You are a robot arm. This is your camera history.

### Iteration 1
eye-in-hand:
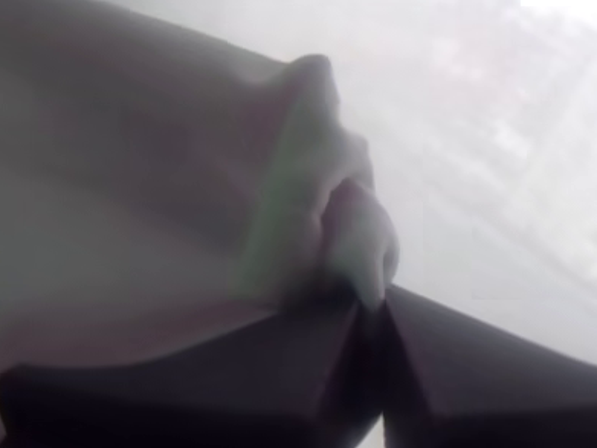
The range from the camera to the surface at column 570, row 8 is 15 inches.

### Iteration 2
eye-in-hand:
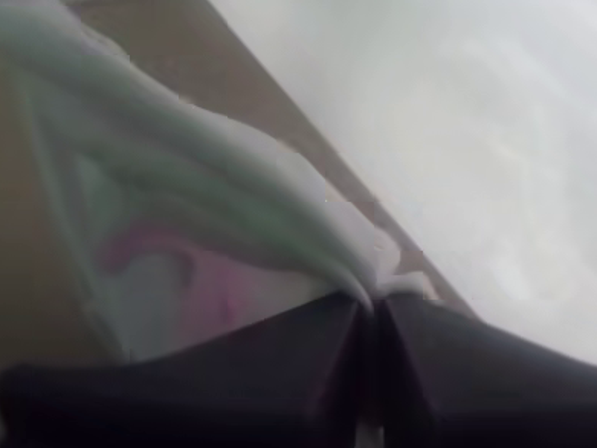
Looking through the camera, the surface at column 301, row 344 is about 3 inches away.

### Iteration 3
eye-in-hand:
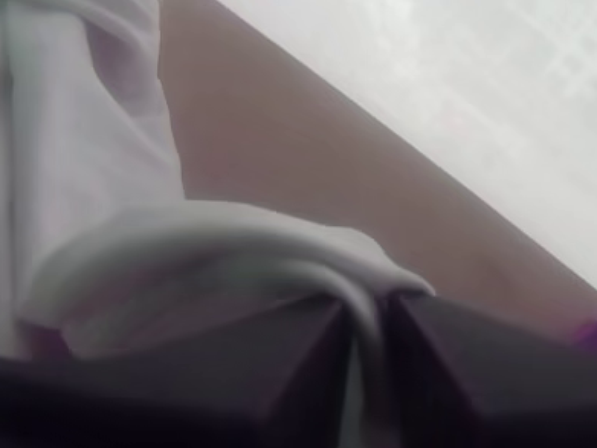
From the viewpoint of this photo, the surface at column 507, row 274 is 12 inches away.

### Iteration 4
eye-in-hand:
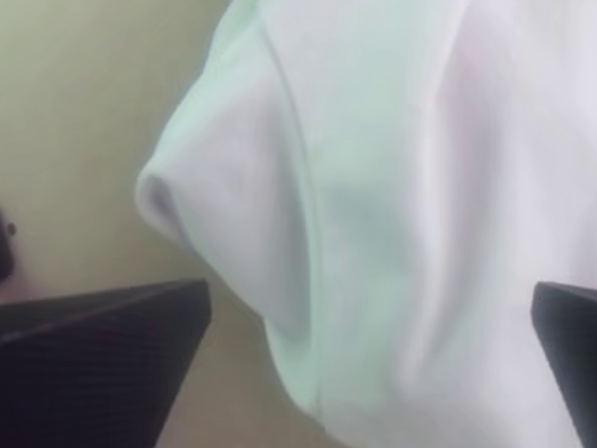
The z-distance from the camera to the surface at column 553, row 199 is 6 inches.
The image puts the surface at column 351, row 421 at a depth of 6 inches.
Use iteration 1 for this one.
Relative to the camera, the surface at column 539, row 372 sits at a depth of 2 inches.

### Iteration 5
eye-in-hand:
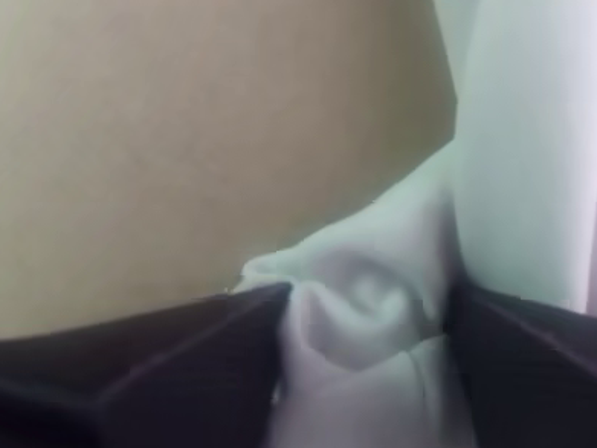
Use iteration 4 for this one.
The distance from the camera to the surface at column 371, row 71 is 5 inches.
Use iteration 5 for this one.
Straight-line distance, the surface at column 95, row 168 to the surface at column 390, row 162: 3 inches.
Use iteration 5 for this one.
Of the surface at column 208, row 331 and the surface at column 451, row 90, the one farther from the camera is the surface at column 451, row 90.
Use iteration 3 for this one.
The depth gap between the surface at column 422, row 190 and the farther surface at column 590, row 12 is 3 inches.
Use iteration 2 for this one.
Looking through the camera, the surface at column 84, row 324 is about 16 inches away.
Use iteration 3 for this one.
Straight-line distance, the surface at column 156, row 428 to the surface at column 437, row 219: 11 inches.
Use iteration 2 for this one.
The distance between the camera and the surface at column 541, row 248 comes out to 25 inches.
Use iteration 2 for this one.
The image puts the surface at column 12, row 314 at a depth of 16 inches.
